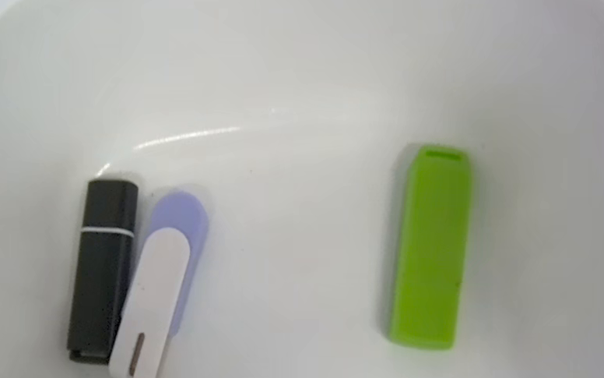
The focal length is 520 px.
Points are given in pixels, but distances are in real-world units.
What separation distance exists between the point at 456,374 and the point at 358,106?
0.280 ft

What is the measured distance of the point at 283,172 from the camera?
0.182 metres

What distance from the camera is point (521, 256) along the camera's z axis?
0.549 ft

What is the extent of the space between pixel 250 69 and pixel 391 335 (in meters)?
0.087

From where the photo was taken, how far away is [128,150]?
176mm

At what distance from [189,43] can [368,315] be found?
0.094m

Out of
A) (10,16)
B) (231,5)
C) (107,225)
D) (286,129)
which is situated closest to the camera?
(10,16)

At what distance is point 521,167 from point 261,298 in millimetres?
85

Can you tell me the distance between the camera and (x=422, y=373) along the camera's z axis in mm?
165

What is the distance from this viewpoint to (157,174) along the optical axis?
17.9 centimetres

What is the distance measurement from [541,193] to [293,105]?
0.076m

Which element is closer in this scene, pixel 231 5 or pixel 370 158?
pixel 231 5

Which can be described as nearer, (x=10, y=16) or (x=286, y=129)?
(x=10, y=16)

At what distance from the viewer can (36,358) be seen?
0.147 meters

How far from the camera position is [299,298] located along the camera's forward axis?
170 millimetres

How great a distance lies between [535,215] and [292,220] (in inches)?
2.79

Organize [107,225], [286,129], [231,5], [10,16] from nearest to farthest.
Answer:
1. [10,16]
2. [231,5]
3. [107,225]
4. [286,129]

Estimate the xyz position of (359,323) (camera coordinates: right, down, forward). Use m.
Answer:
(0.018, 0.041, 0.169)

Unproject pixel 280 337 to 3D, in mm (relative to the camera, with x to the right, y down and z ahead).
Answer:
(-7, 46, 166)

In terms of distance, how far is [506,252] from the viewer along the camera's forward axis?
6.83 inches

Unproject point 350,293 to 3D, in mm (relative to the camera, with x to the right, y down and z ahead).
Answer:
(15, 33, 171)

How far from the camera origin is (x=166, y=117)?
17.3cm
